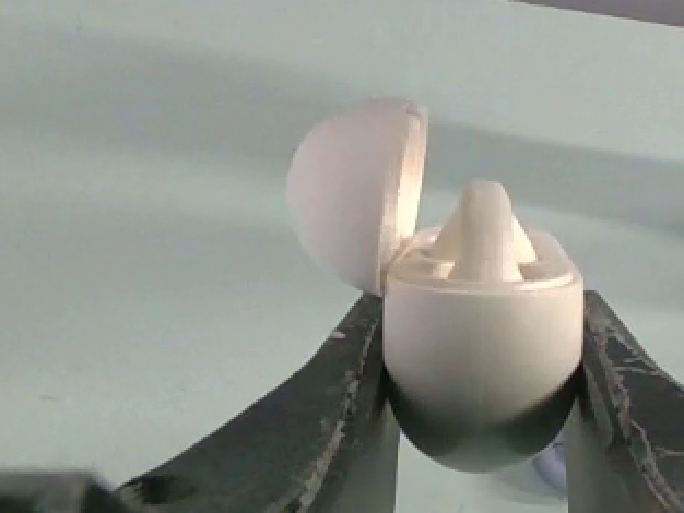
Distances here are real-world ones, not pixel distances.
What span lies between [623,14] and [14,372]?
614mm

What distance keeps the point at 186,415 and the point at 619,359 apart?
1.416ft

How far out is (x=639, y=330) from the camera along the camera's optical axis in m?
0.55

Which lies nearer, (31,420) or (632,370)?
(632,370)

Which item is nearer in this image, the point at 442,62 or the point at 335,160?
the point at 335,160

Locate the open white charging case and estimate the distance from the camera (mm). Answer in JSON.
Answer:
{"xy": [486, 332], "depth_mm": 103}

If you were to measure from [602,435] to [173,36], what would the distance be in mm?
722

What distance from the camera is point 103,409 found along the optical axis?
52.2 centimetres

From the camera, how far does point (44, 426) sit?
0.52 metres

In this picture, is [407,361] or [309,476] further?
[407,361]

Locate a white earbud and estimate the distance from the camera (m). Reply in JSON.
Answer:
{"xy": [481, 239], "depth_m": 0.107}

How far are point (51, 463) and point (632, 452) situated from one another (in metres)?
0.46

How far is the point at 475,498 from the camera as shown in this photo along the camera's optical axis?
47.8cm

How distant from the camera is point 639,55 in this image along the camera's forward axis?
75.6 cm

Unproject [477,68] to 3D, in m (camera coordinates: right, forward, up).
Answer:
(0.110, 0.740, 0.151)

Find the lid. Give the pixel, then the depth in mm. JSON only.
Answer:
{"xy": [357, 188], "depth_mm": 117}

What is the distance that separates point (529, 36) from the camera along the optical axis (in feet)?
2.54

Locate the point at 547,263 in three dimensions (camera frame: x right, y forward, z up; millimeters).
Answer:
(25, 111, -1)

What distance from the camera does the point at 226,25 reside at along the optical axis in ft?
2.56

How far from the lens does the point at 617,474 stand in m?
0.08
